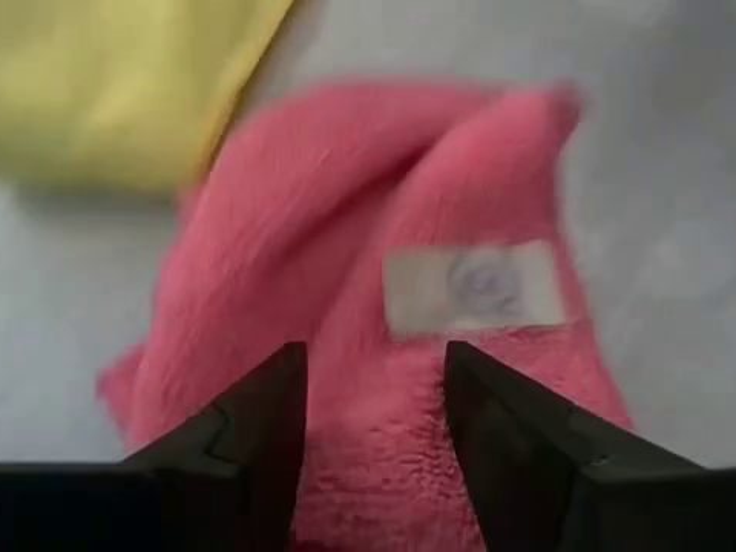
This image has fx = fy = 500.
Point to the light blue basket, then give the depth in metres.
The camera can't see the light blue basket from here.
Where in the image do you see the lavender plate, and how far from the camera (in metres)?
I can't find the lavender plate in this picture.
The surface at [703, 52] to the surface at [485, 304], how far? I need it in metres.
Roughly 0.149 metres
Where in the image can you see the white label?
[474, 287]
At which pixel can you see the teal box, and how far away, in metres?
This image doesn't seem to have a teal box in it.
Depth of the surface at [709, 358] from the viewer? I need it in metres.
Roughly 0.155 metres
